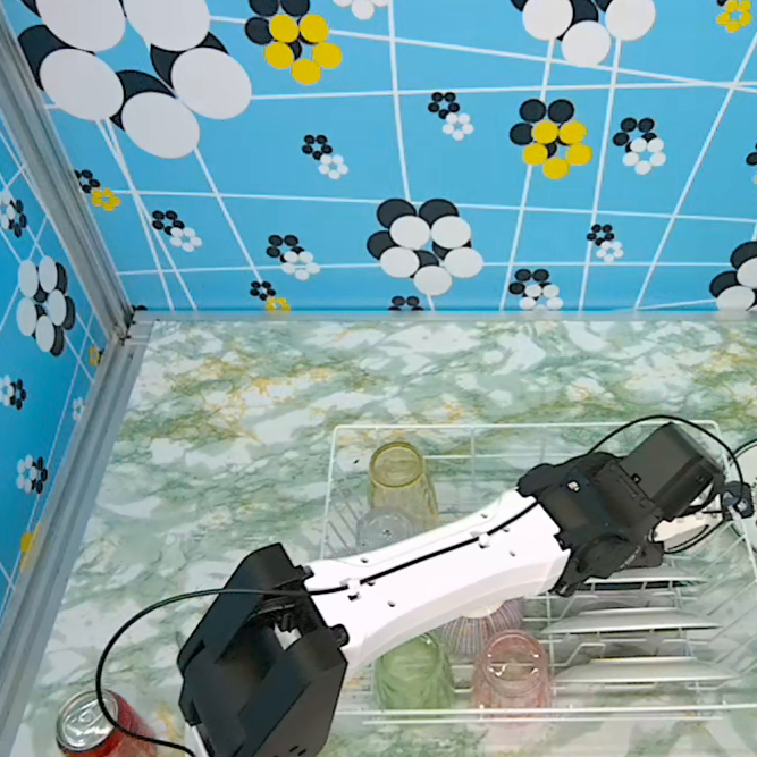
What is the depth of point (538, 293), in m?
1.238
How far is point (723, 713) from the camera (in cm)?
86.5
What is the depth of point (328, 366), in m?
1.174
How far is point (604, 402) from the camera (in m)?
1.132
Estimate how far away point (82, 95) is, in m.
0.990
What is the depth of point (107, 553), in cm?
99.1
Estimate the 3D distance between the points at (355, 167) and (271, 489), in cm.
42.7
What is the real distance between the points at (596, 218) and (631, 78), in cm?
21.5
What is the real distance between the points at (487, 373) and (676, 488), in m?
0.548
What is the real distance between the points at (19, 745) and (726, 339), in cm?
100.0
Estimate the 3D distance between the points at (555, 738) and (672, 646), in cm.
15.7
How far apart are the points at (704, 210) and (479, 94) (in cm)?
35.5
